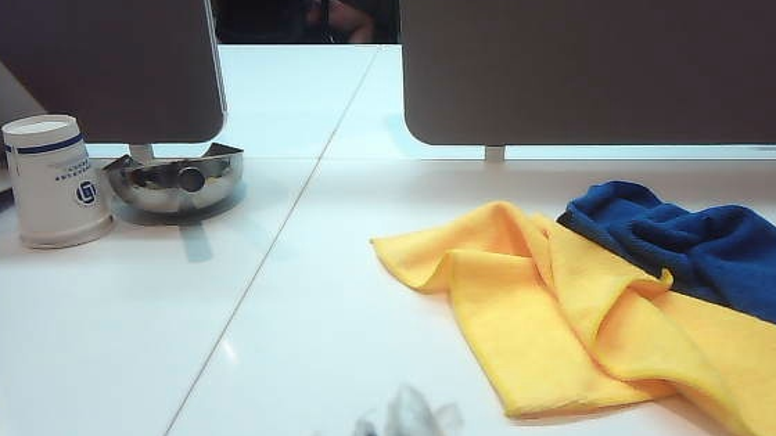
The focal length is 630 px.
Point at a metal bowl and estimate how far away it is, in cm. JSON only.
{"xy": [184, 184], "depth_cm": 55.3}
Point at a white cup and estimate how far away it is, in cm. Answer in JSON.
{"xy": [61, 202], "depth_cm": 51.8}
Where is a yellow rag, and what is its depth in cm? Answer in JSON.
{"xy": [572, 332], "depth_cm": 40.0}
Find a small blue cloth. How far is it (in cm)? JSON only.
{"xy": [729, 258], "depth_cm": 45.7}
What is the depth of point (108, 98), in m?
0.668
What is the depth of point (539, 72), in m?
0.661
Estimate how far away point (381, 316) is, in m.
0.433
